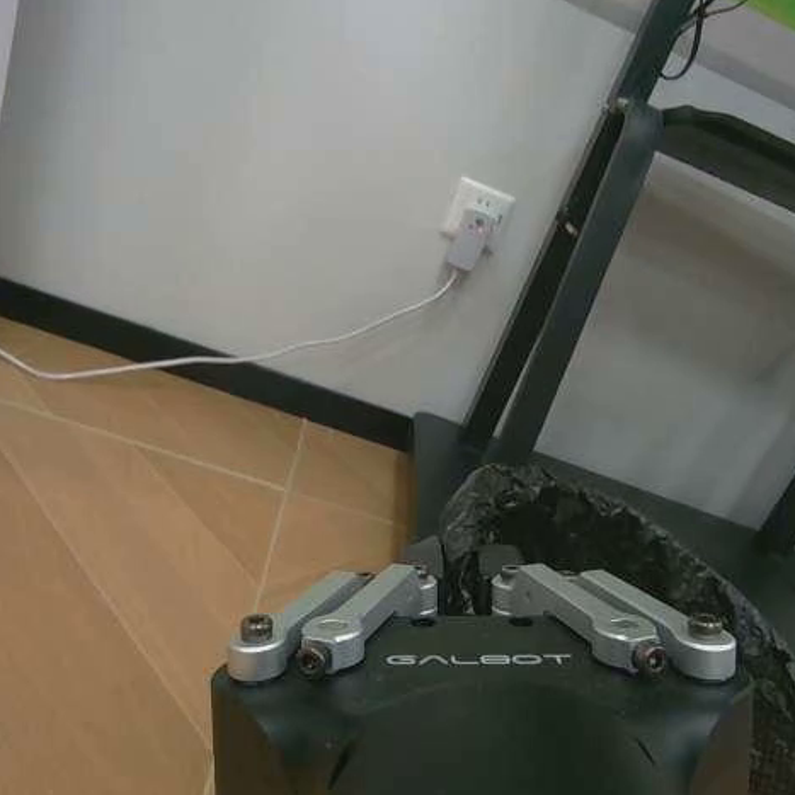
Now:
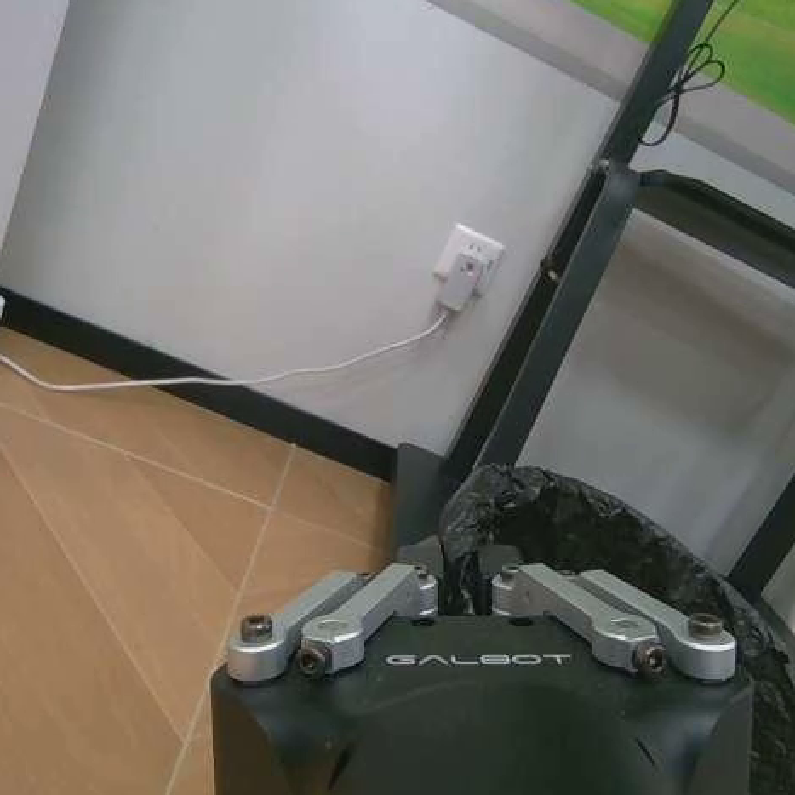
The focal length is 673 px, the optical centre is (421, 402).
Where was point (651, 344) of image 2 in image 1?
[673, 294]
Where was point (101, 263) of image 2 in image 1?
[90, 241]
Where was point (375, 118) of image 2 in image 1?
[369, 67]
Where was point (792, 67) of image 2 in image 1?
out of view
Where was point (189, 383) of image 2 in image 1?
[193, 363]
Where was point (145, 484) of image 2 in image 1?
[154, 474]
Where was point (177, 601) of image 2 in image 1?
[196, 599]
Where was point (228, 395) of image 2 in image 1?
[235, 373]
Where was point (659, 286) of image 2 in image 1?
[681, 232]
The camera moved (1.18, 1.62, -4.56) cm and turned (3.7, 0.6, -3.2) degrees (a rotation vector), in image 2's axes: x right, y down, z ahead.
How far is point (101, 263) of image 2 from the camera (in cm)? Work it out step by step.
Same point in image 1: (90, 241)
Lens distortion: small
Corrected for the turn = (90, 241) rotated by (-3.7, -0.6, 3.2) degrees = (94, 267)
Disparity in x = 94 - 101 = -7 px, too small to triangulate
Depth by eye ≈ 102.4 cm
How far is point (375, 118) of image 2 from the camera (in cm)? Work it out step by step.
Same point in image 1: (369, 67)
Lens distortion: small
Corrected for the turn = (369, 67) rotated by (-3.7, -0.6, 3.2) degrees = (381, 117)
Disparity in x = 381 - 375 = 6 px, too small to triangulate
Depth by eye ≈ 97.6 cm
